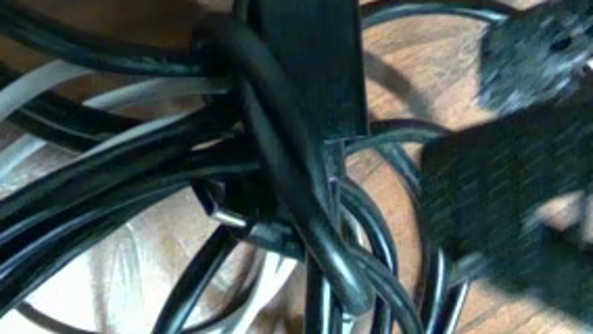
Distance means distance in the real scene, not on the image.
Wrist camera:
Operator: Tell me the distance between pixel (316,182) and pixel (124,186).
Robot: 0.030 meters
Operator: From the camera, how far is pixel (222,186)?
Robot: 0.108 meters
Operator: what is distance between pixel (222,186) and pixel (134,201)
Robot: 0.015 meters
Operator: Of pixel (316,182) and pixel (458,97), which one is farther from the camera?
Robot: pixel (458,97)
